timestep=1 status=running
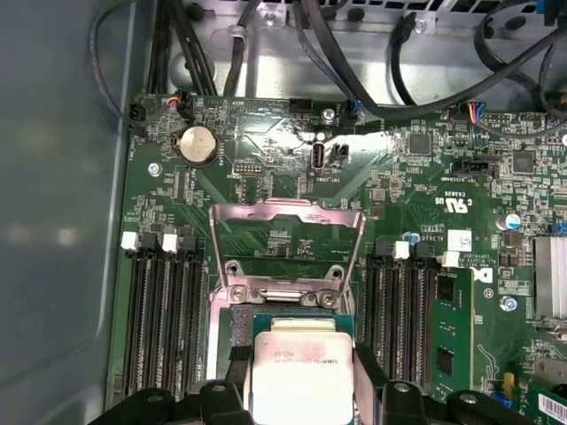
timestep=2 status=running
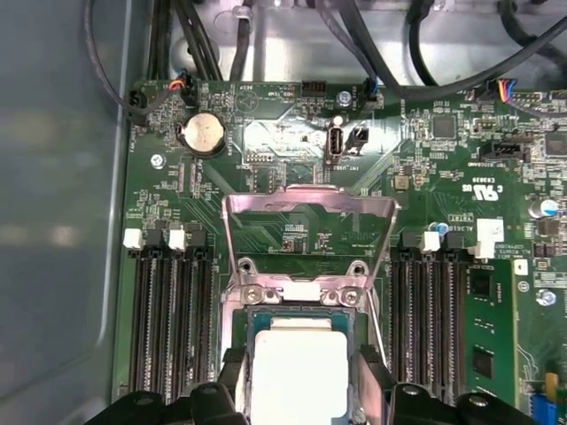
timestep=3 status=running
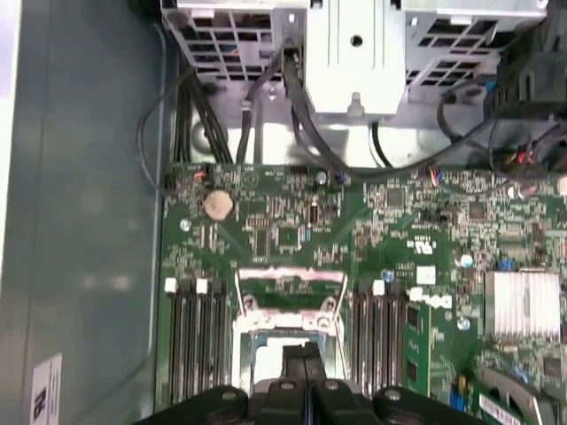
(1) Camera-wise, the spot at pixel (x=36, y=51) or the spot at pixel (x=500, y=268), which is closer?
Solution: spot at pixel (x=36, y=51)
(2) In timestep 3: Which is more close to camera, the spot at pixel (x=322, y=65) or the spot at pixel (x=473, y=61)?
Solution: spot at pixel (x=322, y=65)
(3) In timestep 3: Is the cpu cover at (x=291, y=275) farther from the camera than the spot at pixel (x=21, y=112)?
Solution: yes
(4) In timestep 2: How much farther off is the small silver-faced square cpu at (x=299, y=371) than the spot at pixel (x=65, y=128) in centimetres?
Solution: 2.7
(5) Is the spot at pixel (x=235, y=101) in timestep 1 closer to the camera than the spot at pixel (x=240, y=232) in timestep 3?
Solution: yes
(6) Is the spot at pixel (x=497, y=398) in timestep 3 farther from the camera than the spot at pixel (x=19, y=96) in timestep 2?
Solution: yes
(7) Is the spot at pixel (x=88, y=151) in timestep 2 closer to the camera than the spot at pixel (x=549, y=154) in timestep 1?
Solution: yes
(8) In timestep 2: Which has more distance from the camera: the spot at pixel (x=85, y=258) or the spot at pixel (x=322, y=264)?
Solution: spot at pixel (x=322, y=264)
